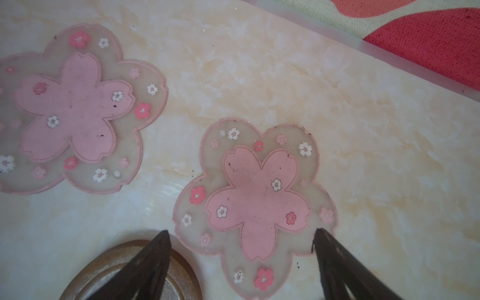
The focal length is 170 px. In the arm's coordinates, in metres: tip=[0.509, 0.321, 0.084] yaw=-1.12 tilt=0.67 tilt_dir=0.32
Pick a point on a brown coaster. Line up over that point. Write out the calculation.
Brown coaster: at (176, 280)
Going straight down, the gripper lands at: (233, 215)
Offset right in the image ≈ -0.046 m
Offset up in the image ≈ -0.044 m
Image right, in the arm's axes = (cos(yaw), sin(yaw)) = (cos(-1.12), sin(-1.12)) = (0.436, -0.900)
Image up, in the arm's axes = (-sin(yaw), cos(yaw)) = (0.900, 0.436)
Move = offset right * image right + offset up * image up = -0.046 * (0.436, -0.900) + (-0.044) * (0.900, 0.436) = (-0.060, 0.022) m
New position = tip + move = (0.509, 0.321) + (-0.060, 0.022) = (0.449, 0.343) m
Length of the move = sqrt((-0.060)^2 + 0.022^2) = 0.064 m
Lined up before the move (within 0.02 m)? 0.064 >= 0.02, so no
